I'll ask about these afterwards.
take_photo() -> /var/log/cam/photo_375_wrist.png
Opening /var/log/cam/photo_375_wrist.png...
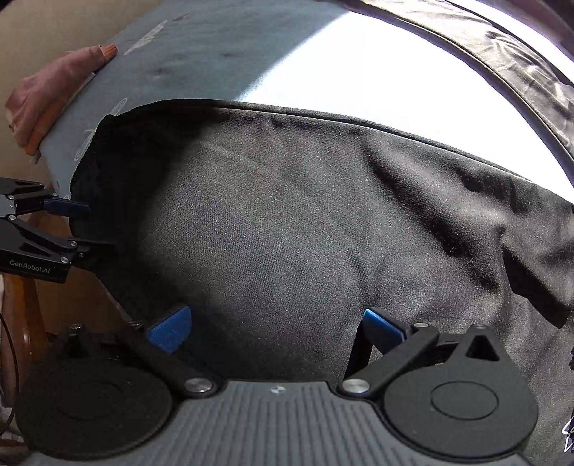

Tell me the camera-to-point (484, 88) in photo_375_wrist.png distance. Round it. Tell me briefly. The depth is 18 centimetres.
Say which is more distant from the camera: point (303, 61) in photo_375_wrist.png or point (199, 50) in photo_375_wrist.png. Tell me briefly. I'd go with point (199, 50) in photo_375_wrist.png.
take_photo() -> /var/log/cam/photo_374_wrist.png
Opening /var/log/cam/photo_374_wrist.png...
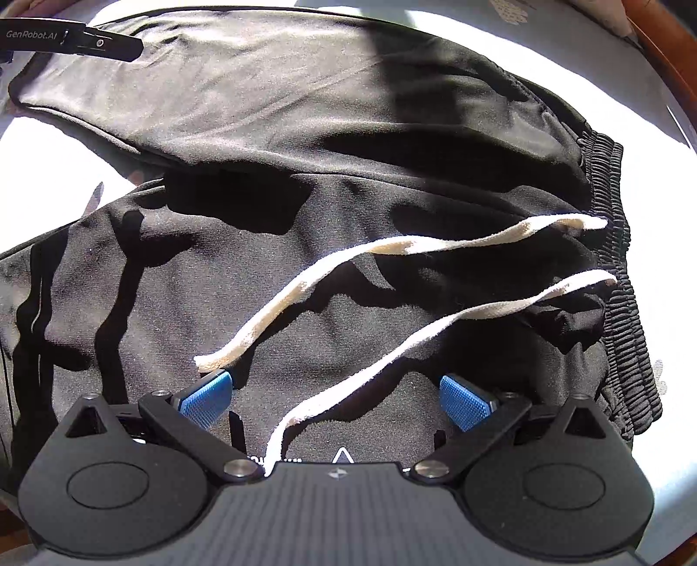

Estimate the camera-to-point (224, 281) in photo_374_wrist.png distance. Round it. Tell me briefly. Point (224, 281) in photo_374_wrist.png sits about 18 centimetres away.
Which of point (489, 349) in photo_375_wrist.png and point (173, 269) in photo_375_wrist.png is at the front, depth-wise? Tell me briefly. Looks like point (489, 349) in photo_375_wrist.png.
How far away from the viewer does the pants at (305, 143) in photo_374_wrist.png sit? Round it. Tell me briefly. Roughly 20 centimetres.
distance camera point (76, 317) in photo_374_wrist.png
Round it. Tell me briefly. Roughly 17 centimetres.
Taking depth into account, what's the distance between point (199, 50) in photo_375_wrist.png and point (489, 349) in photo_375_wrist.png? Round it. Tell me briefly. The distance is about 43 centimetres.
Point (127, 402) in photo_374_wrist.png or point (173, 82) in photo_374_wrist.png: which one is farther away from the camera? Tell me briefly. It's point (173, 82) in photo_374_wrist.png.
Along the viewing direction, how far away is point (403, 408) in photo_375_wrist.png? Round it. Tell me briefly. Point (403, 408) in photo_375_wrist.png sits about 4 centimetres away.
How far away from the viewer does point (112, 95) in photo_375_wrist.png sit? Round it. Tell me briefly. It's roughly 33 centimetres from the lens.
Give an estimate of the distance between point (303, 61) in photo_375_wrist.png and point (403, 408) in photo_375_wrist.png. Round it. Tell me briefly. Estimated: 30 centimetres.
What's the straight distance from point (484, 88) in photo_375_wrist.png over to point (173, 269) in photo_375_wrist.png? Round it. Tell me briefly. I get 34 centimetres.
